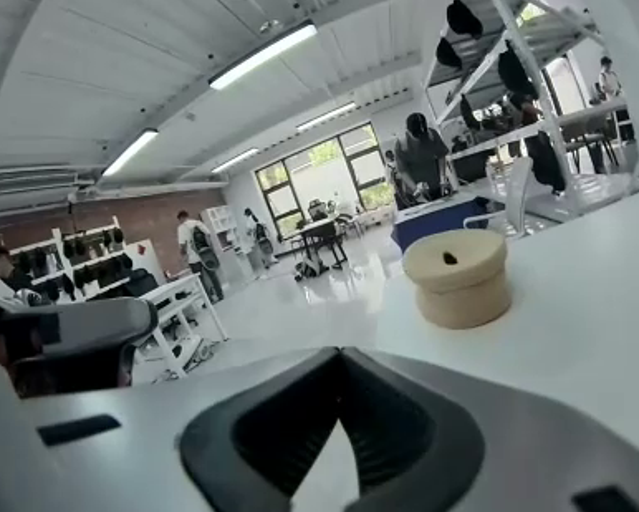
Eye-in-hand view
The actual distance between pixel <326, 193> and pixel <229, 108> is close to 8 feet.
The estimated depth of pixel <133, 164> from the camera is 12 feet.
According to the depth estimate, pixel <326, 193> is 16 feet from the camera.
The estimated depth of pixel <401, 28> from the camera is 8 feet.
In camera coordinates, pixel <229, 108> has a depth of 11 feet.
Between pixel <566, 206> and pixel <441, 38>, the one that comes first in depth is pixel <566, 206>.
